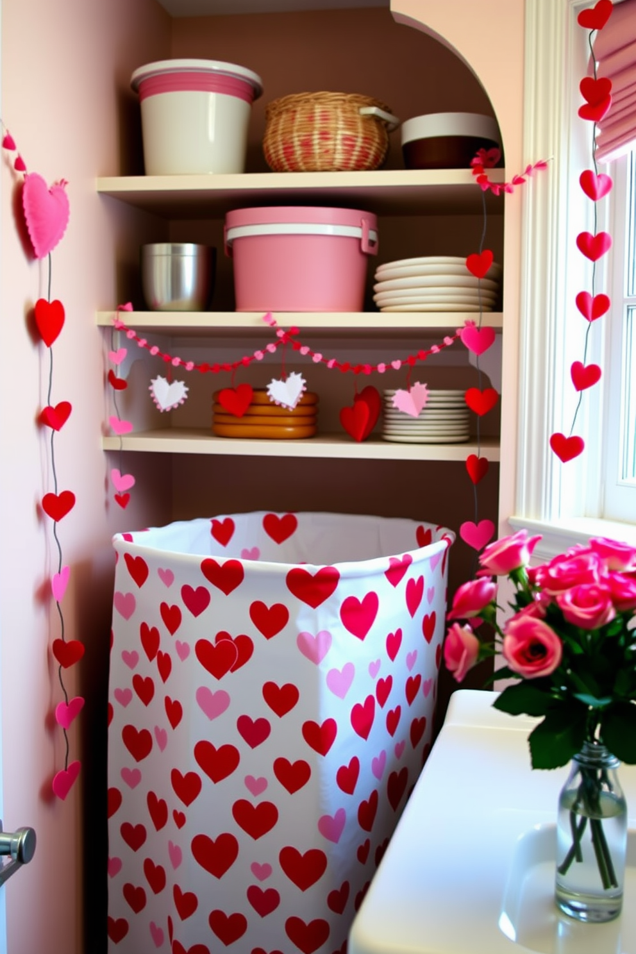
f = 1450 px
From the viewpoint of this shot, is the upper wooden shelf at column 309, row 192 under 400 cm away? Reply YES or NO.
YES.
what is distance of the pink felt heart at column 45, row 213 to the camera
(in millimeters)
About 2249 mm.
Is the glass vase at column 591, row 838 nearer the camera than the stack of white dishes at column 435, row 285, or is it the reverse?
The glass vase.
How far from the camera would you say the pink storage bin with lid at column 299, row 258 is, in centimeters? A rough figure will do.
About 246 cm.
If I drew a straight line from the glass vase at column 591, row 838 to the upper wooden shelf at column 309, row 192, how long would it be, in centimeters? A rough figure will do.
About 126 cm.
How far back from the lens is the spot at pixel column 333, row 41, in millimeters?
About 2764 mm.
